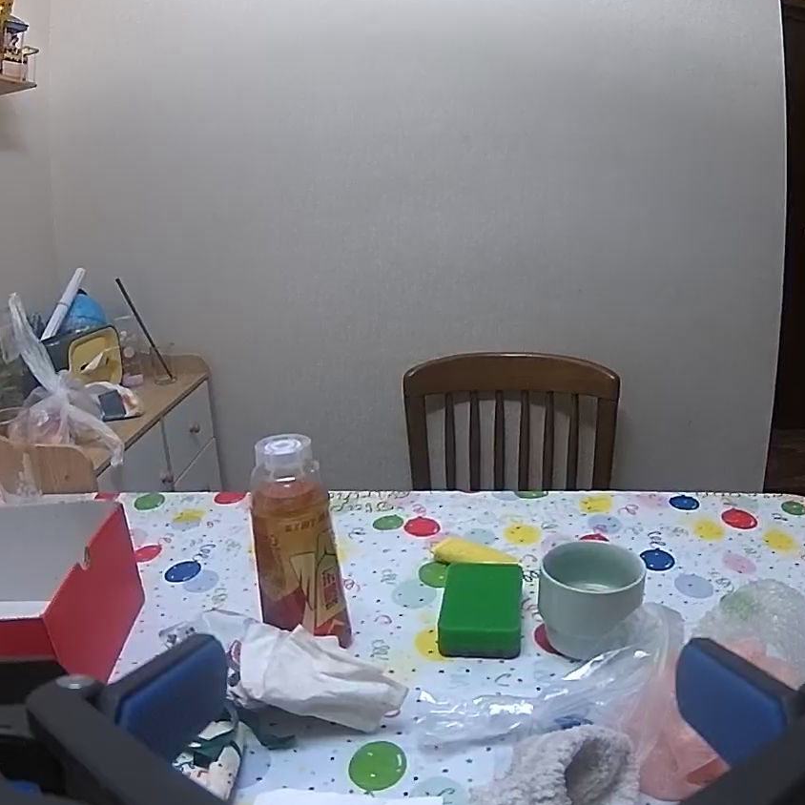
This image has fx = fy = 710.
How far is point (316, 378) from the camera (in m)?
1.526
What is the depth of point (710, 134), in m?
1.347
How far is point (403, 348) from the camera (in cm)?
150.8
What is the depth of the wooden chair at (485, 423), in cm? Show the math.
Real size ≈ 44.7 cm
Edge pixels: (405, 423), (616, 423)
Size in the image = 616 − 405 = 211 px
Depth = focal length × real size / size in the image = 710 × 44.7 / 211 = 150.4 cm
